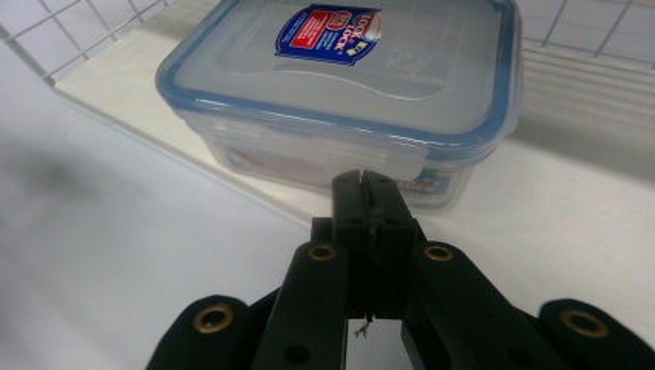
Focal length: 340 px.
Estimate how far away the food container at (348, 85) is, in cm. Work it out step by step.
Physical size ≈ 11.7 cm
Edge pixels: (169, 104), (519, 104)
Size in pixels = 519 − 169 = 350 px
Distance from the camera = focal length × physical size ÷ size in pixels = 340 × 11.7 ÷ 350 = 11.4 cm
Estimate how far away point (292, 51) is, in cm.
12.5
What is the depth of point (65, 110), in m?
0.23
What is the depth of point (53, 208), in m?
0.18
